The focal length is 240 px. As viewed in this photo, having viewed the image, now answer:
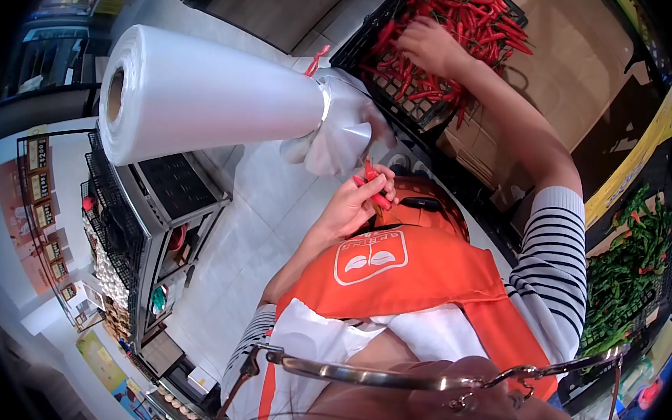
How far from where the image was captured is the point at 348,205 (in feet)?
1.077

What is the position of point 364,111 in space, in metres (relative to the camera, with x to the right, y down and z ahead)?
(0.051, -0.178, 0.408)

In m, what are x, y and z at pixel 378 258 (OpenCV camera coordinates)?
(0.047, 0.054, 0.262)

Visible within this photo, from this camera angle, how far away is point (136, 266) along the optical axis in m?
1.096

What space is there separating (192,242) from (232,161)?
955 mm

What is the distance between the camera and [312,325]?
0.695 ft

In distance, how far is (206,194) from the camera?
1.577 metres

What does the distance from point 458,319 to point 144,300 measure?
2.235 meters

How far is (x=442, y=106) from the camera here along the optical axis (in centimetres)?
41.3

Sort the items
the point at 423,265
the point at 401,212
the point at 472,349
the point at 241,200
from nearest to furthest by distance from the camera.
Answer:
the point at 472,349 < the point at 423,265 < the point at 401,212 < the point at 241,200

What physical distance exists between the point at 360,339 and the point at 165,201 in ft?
5.026

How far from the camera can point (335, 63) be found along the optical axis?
0.370 metres

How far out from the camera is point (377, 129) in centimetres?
47.9

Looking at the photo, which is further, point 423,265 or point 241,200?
point 241,200

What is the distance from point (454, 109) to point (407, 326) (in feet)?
1.378

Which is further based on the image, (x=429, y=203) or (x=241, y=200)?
(x=241, y=200)

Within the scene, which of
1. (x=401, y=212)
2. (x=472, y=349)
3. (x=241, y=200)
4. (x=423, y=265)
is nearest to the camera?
(x=472, y=349)

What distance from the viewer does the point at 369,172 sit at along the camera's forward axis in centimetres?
33.4

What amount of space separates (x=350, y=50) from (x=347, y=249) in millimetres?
341

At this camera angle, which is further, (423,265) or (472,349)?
(423,265)

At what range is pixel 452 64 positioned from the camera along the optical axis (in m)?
0.280

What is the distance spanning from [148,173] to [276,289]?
1.522 meters

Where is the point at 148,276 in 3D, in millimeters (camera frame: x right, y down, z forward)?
(-1279, 452, 1222)
